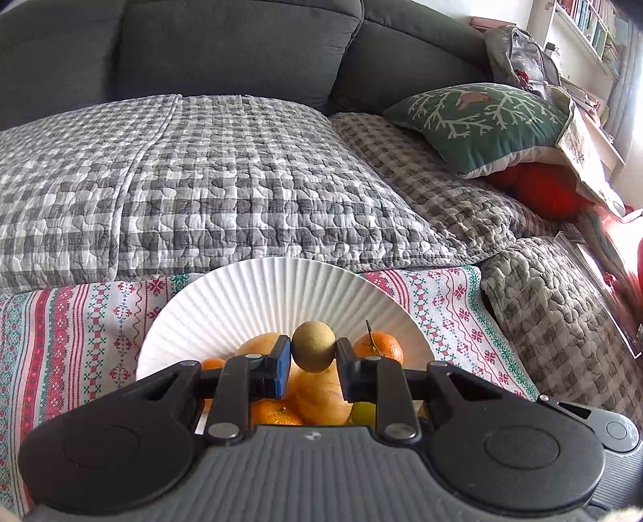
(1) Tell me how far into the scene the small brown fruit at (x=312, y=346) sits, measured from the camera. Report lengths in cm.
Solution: 14 centimeters
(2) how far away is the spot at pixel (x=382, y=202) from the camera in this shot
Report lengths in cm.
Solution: 35 centimeters
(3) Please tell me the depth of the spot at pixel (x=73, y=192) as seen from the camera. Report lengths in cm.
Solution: 23 centimeters
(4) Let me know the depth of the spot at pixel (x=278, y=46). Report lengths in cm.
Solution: 54 centimeters
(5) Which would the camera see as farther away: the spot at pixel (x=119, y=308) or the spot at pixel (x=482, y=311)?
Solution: The spot at pixel (x=482, y=311)
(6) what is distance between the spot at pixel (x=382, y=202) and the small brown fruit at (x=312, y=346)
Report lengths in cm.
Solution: 25 centimeters
